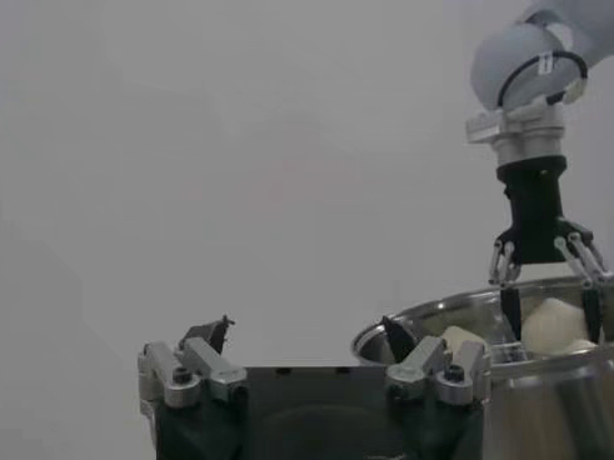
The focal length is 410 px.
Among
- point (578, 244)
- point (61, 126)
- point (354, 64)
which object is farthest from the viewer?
point (354, 64)

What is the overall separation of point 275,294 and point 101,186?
330 mm

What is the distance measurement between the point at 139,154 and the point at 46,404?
41.9cm

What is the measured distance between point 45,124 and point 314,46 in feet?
1.513

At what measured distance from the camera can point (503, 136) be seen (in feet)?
1.427

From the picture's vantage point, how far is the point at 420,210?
2.421 feet

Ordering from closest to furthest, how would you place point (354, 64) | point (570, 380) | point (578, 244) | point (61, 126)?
1. point (570, 380)
2. point (578, 244)
3. point (61, 126)
4. point (354, 64)

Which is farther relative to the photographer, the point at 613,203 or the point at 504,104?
the point at 613,203

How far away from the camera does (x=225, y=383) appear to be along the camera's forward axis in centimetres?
14.8

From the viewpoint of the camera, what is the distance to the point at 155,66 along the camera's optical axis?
0.662 m

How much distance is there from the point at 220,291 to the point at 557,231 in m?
0.474

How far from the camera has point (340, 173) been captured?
0.715m

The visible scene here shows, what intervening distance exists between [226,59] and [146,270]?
0.375 metres

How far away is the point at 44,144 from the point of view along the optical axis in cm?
62.4

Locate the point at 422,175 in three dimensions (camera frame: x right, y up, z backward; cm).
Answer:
(20.3, 9.6, -74.1)

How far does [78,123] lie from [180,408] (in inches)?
24.87

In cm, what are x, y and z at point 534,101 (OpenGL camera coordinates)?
(22.4, 12.6, -41.7)

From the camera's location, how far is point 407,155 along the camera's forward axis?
2.419ft

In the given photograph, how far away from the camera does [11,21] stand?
62.1cm

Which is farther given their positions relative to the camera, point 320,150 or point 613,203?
point 613,203

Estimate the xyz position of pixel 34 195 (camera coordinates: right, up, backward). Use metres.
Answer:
(-0.428, 0.054, -0.619)

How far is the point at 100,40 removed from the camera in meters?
0.646

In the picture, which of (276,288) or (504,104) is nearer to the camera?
(504,104)
